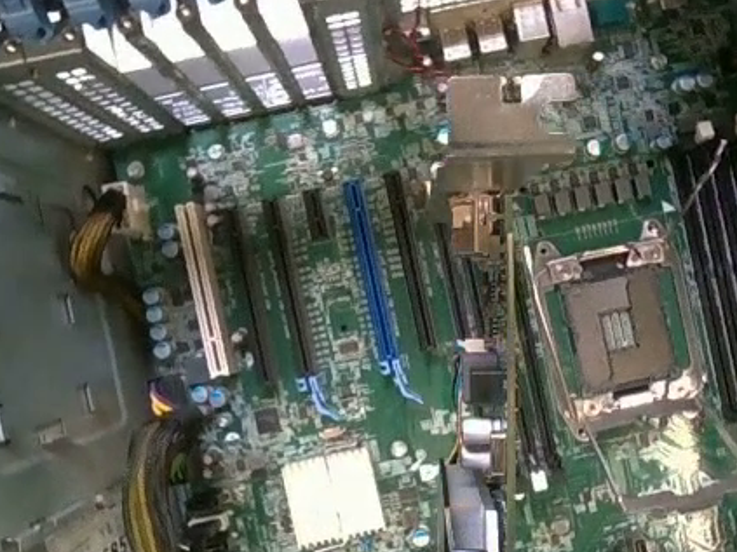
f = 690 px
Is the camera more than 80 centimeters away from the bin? I can't tell, because I don't see any bin.
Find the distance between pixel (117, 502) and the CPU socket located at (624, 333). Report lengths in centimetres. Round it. Approximately 25 centimeters.
